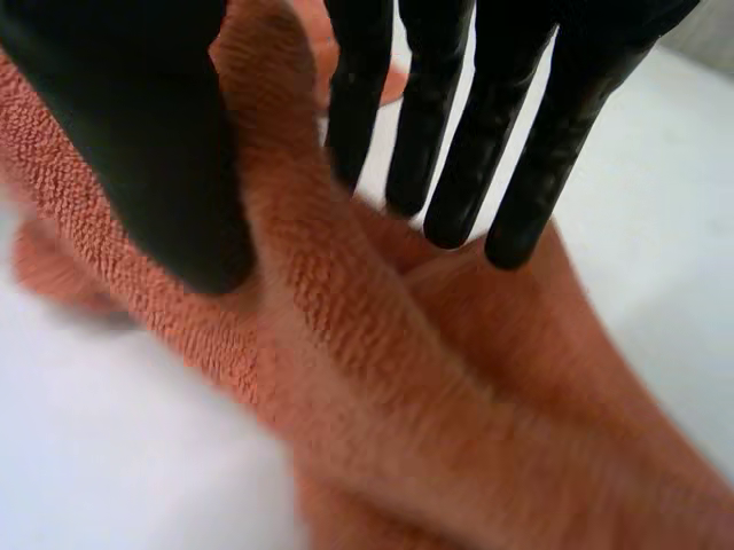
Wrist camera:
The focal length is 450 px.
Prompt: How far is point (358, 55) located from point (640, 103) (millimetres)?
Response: 476 mm

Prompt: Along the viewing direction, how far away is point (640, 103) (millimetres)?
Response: 484 mm

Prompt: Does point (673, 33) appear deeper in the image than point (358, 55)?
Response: yes

